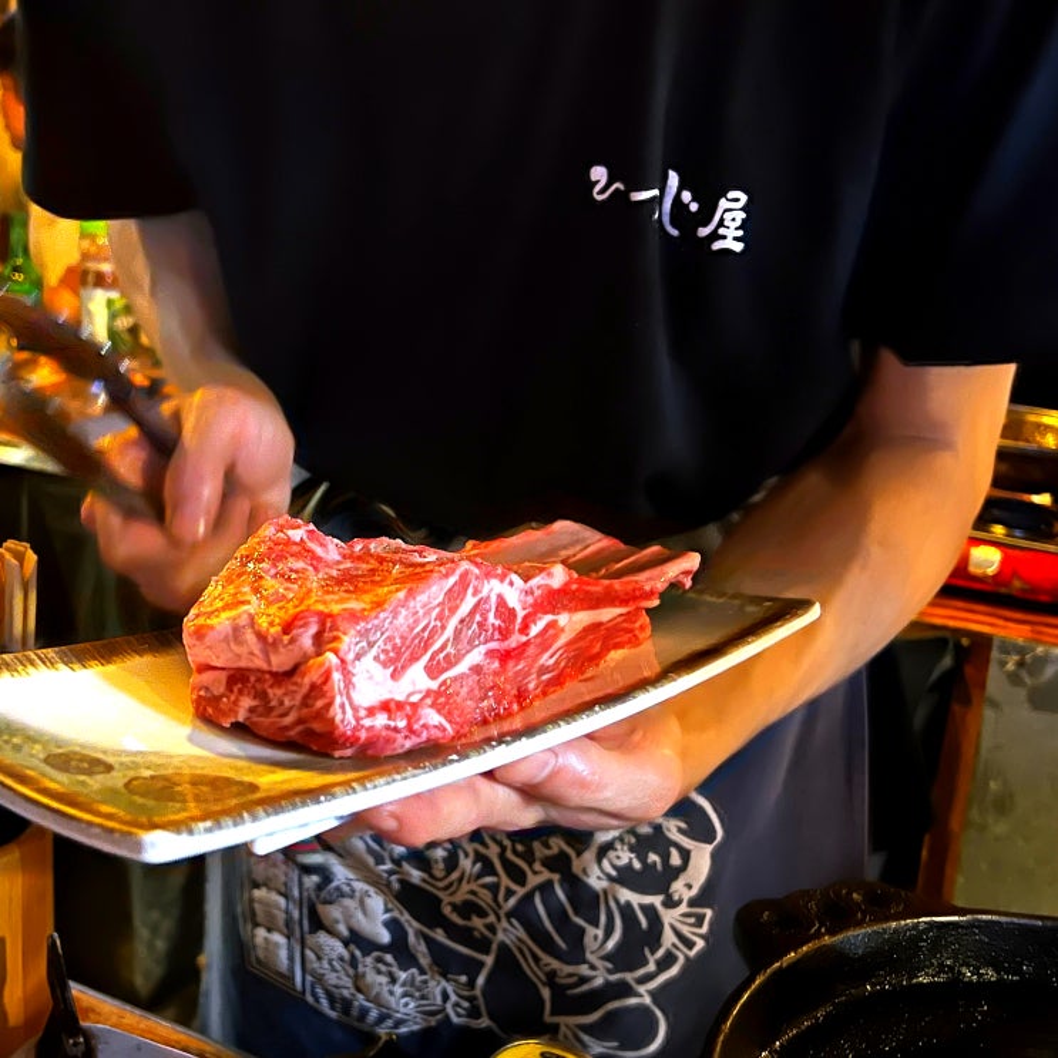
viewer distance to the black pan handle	685 millimetres
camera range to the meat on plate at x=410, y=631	687 millimetres
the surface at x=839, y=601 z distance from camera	856 millimetres
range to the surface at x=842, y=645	857 millimetres
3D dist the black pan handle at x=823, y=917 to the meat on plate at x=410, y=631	197 millimetres
